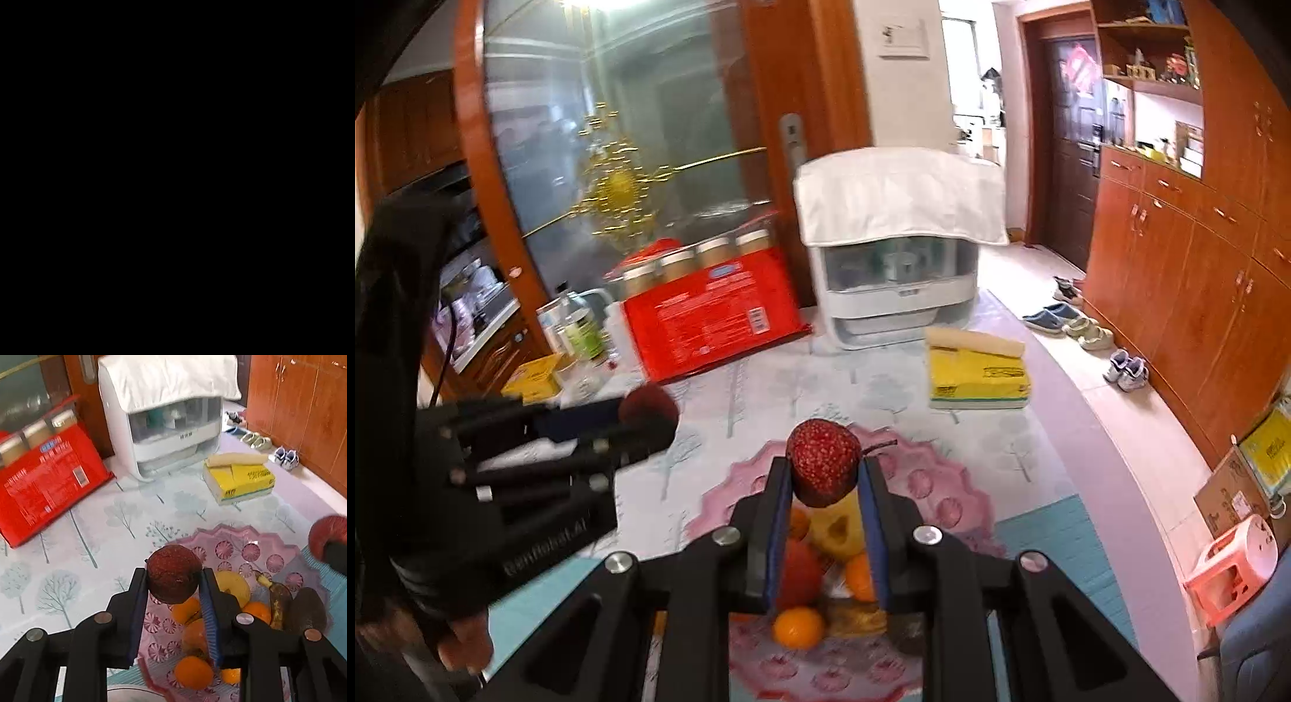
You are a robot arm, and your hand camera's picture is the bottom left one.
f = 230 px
Could you tell me the width of the dark red bumpy lychee seen at column 174, row 578? Answer in a sentence.
Measured across, the dark red bumpy lychee seen at column 174, row 578 comes to 2.9 cm.

Give me the range from the camera to the dark red bumpy lychee seen at column 174, row 578. Answer in a sentence.
Along the camera's viewing axis, the dark red bumpy lychee seen at column 174, row 578 is 11.3 cm out.

